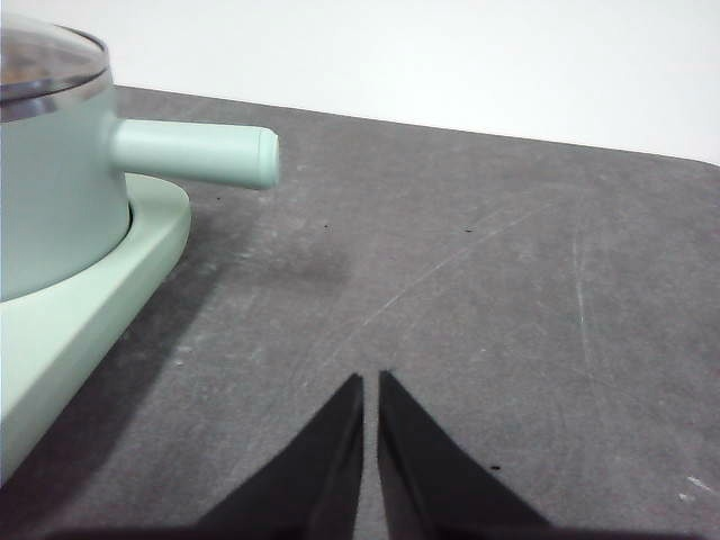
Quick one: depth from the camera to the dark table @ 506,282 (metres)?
0.395 meters

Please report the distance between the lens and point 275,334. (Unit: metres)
0.317 meters

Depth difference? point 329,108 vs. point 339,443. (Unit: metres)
0.626 meters

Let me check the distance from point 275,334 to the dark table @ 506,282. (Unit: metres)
0.186 meters

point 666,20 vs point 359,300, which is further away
Point 666,20

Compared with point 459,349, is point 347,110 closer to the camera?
Nope

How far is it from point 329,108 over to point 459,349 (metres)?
0.490 meters

